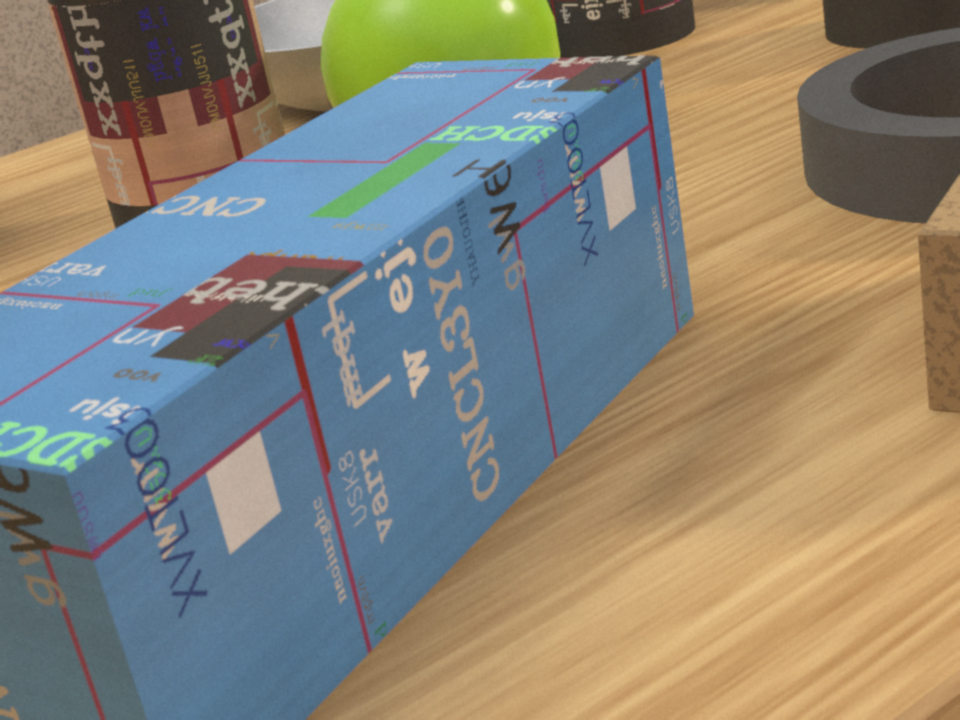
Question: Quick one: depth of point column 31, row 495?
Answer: 0.211 meters

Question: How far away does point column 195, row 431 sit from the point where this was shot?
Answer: 0.225 meters

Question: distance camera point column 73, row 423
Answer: 0.217 meters

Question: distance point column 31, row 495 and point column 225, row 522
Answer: 0.032 meters

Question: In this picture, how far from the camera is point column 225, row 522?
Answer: 0.232 meters

